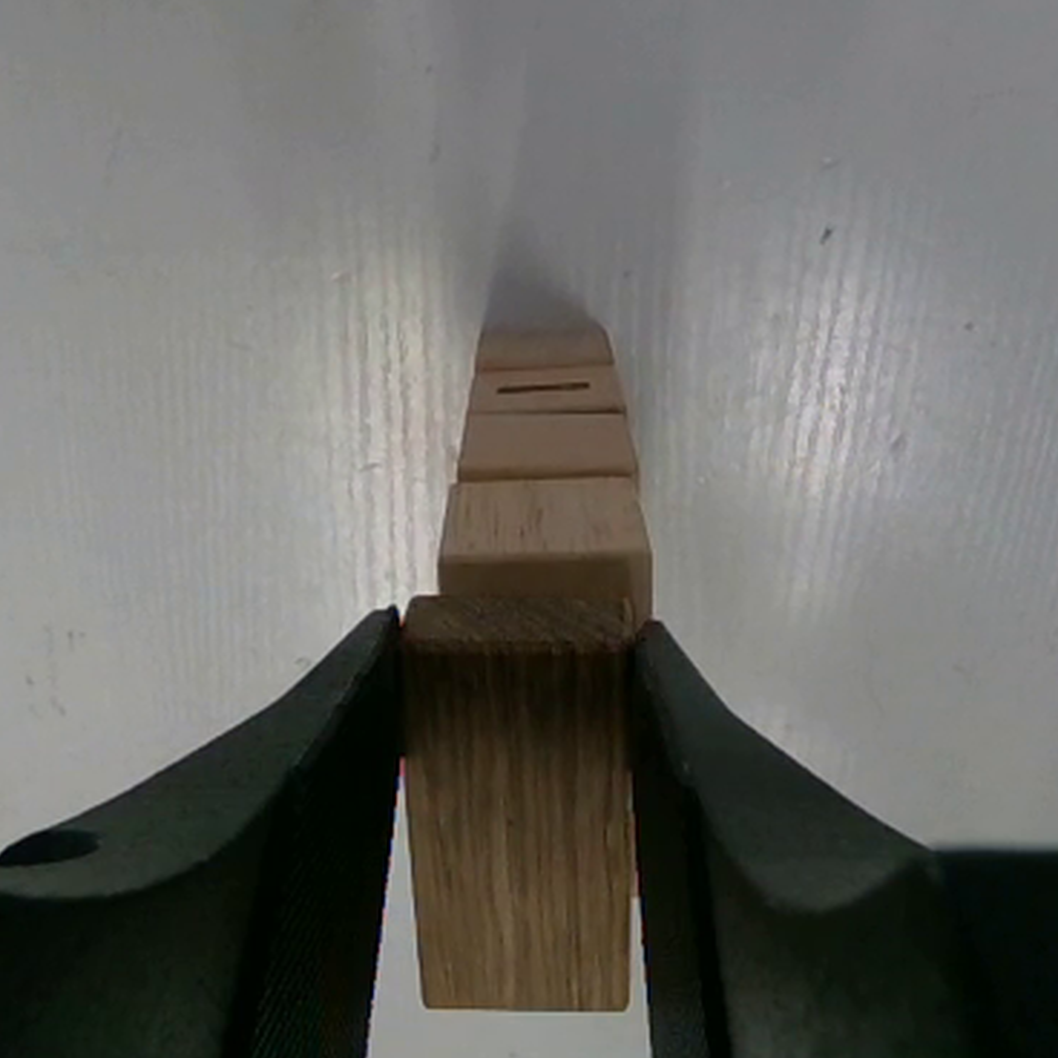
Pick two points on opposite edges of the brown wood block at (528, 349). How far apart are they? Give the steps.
Real span ≈ 2.9 cm
Edges: (477, 352), (610, 346)
Span in pixels = √((610 − 477)² + (352 − 346)²) = 133 px
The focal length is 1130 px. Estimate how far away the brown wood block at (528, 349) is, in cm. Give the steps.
Distance from the camera = focal length × real span ÷ span in pixels = 1130 × 2.9 ÷ 133 = 24.6 cm
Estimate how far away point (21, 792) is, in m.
0.31
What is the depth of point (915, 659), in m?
0.30
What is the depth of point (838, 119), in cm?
24.7
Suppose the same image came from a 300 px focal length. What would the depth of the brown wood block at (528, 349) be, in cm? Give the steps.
Distance from the camera = focal length × real span ÷ span in pixels = 300 × 2.9 ÷ 133 = 6.5 cm
